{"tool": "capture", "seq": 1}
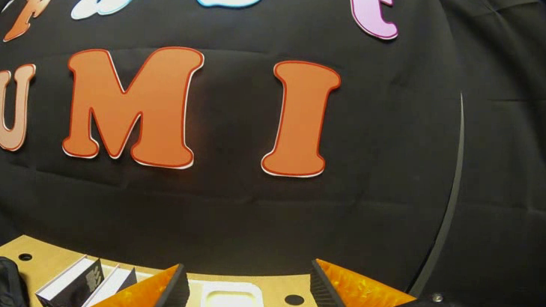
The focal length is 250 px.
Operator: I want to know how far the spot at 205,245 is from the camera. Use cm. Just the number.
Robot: 55.2
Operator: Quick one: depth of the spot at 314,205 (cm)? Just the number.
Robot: 57.0
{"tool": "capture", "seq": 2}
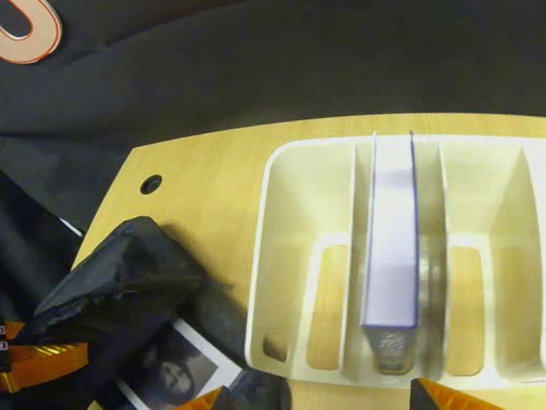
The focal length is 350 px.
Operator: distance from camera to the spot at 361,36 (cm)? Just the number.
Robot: 39.6
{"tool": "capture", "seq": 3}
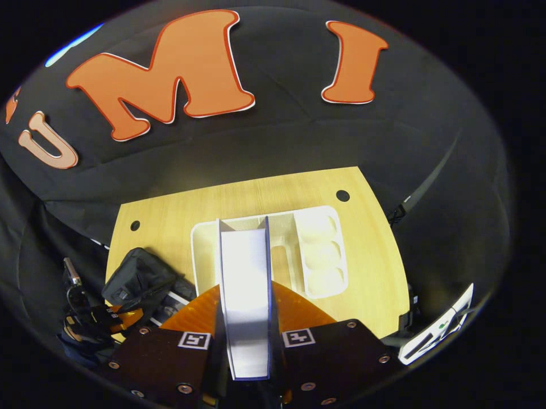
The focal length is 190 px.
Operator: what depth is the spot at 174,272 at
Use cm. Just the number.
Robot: 45.9
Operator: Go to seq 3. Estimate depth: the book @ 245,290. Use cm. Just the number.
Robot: 9.9
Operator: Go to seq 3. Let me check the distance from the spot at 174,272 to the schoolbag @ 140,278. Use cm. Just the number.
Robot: 11.3
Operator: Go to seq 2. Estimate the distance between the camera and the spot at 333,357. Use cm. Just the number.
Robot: 33.7
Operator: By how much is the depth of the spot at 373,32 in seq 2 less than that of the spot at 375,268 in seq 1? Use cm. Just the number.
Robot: 26.4
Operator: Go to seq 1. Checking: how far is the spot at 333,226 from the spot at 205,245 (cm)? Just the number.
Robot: 33.8
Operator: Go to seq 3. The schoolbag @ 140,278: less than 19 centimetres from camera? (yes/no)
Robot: no
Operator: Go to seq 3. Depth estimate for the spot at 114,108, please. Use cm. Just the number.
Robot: 21.6
